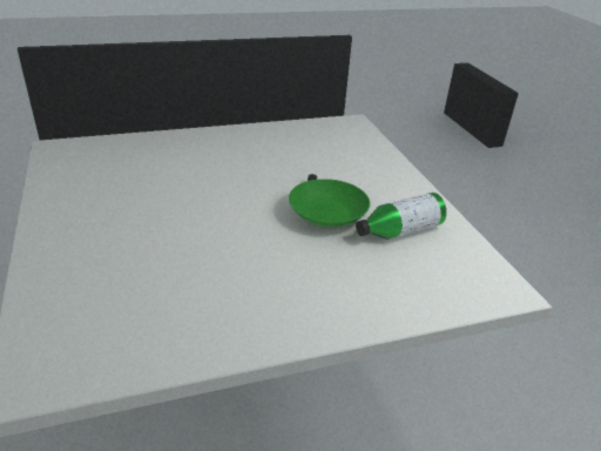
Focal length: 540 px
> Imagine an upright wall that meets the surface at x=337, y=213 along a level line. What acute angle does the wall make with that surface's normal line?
Approximately 0°
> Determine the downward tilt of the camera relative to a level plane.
Approximately 35°
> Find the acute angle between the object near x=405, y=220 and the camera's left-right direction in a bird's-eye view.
Approximately 27°
